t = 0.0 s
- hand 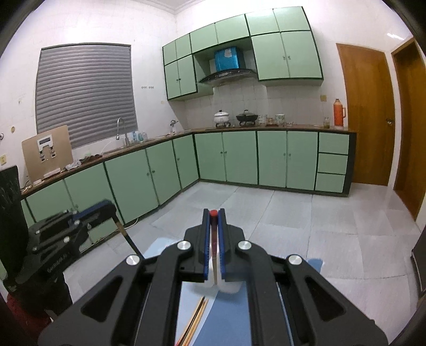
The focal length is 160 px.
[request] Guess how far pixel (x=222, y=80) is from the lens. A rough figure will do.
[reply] Close to 2.0 m.
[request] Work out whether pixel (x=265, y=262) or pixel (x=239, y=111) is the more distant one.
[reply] Pixel (x=239, y=111), I'd say.
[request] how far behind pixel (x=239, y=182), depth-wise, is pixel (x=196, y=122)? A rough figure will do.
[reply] My estimate is 0.6 m.
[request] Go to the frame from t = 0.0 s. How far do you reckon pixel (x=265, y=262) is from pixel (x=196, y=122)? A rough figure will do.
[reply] Close to 3.0 m.
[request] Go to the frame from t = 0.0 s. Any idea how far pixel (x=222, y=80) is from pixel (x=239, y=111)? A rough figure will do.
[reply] My estimate is 0.6 m.
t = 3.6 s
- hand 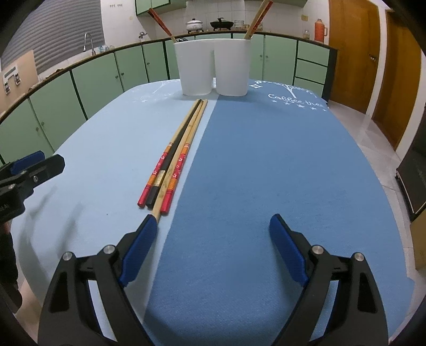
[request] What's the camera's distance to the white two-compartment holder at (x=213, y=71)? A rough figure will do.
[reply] 0.3 m.
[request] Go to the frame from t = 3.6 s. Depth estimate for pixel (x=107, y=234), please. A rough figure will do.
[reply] Approximately 0.1 m.
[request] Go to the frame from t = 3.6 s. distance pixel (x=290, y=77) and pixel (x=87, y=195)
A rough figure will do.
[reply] Around 2.0 m, point to point.
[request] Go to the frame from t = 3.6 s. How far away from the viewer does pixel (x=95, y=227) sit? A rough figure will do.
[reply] 0.1 m, roughly.
